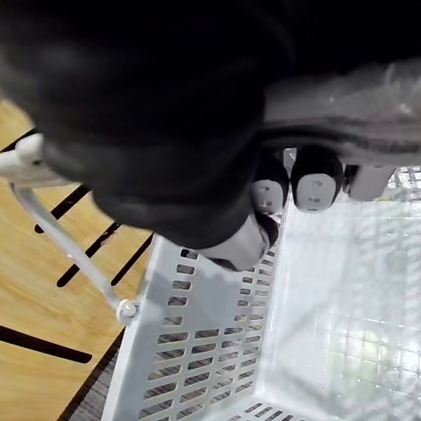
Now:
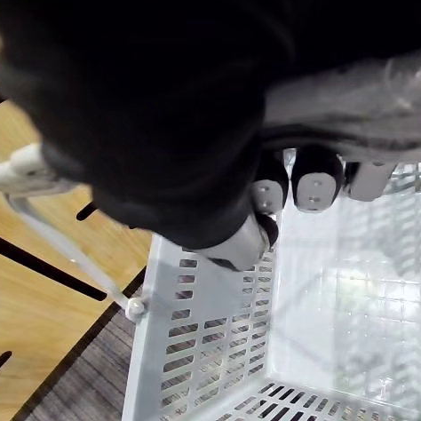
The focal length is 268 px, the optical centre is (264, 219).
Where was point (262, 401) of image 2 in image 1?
out of view
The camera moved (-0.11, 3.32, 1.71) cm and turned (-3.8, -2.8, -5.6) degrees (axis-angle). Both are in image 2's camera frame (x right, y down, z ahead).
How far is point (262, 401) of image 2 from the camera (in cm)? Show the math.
In image 1: out of view, so can't triangulate
Estimated depth ≈ 27.6 cm
